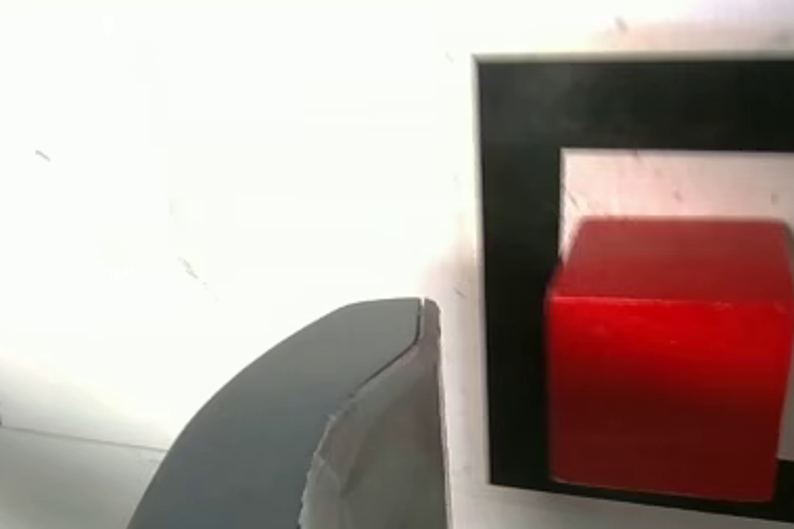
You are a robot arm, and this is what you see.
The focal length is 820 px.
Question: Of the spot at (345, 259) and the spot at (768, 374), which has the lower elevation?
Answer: It's the spot at (345, 259).

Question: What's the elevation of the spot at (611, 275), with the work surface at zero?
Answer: It's 3.0 centimeters up.

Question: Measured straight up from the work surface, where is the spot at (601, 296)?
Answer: It's 3.9 centimeters up.

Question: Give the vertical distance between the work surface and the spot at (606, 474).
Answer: It's 4.1 centimeters up.

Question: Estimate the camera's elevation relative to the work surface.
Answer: It's 16.7 centimeters up.

